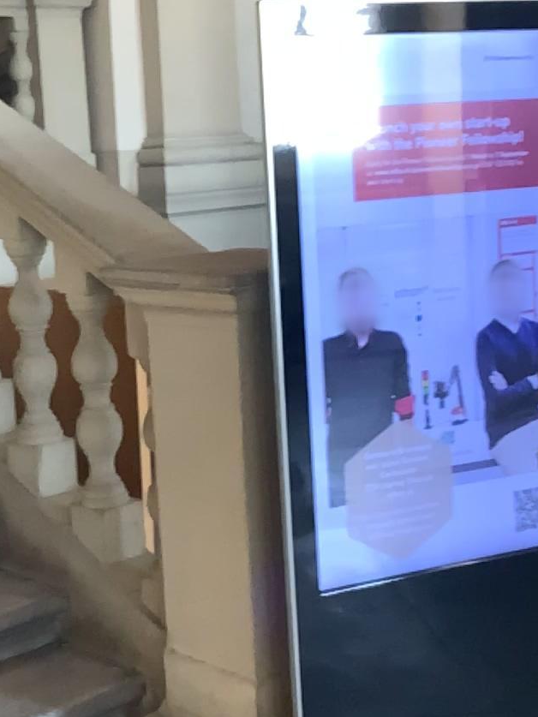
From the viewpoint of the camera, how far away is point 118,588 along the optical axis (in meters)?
3.44

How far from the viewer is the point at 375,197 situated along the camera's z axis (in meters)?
2.75

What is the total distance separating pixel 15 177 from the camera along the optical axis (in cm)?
342

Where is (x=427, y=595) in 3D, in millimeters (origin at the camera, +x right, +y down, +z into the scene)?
(329, 492, 2921)

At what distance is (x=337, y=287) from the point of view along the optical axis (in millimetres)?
2732

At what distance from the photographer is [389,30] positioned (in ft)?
8.91

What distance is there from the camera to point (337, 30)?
2673mm

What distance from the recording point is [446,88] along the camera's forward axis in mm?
2812

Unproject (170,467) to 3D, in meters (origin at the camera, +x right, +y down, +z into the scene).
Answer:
(-0.22, 0.24, 3.07)

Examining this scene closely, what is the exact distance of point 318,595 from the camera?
2.78 m

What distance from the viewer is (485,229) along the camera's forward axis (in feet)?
9.47

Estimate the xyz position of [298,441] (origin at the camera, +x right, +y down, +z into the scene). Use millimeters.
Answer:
(59, 164, 2761)
